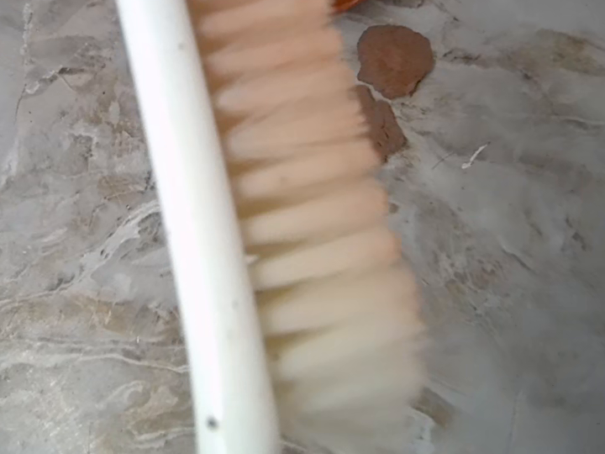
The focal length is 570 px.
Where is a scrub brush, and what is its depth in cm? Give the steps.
Position in the image: (299, 294)
Opposite edges: (168, 246), (385, 216)
Size in the image = sqrt((385 - 168)^2 + (246 - 216)^2) = 219 px
Actual size: about 2.9 cm
Depth = focal length * actual size / size in the image = 570 * 2.9 / 219 = 7.5 cm
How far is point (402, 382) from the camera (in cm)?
6.8
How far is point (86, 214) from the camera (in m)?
0.309
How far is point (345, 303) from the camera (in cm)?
7.0
